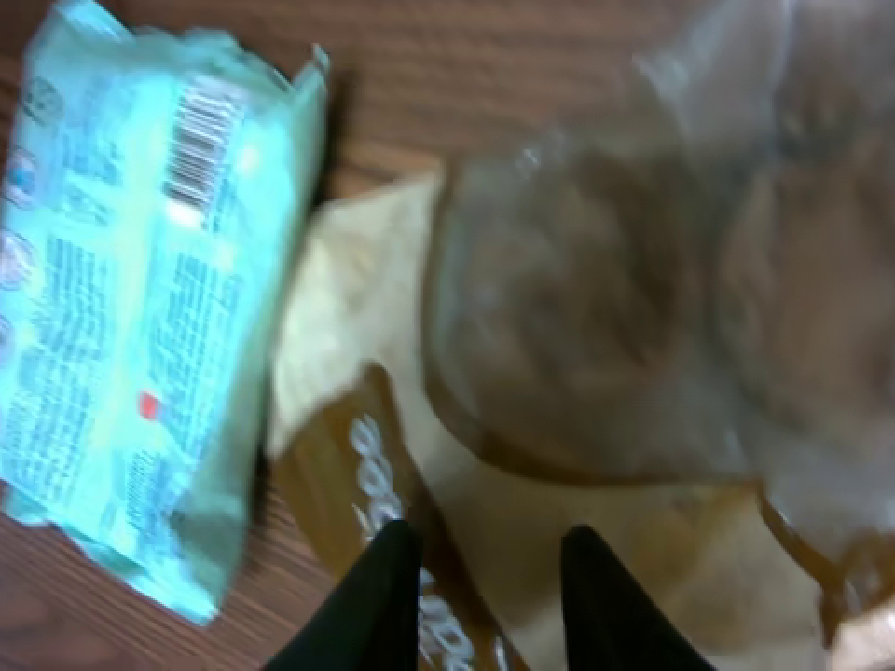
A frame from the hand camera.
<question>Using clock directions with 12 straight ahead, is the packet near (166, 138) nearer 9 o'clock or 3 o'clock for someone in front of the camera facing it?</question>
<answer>3 o'clock</answer>
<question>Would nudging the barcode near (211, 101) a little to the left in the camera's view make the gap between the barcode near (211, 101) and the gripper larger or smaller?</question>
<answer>Larger</answer>
